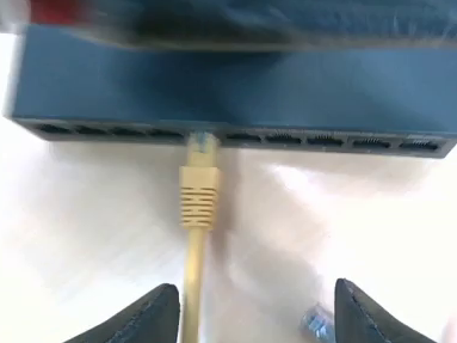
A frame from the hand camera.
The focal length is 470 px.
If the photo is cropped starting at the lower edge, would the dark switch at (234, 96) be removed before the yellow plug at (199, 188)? no
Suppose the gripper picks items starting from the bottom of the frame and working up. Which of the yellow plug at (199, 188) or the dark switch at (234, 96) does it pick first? the yellow plug
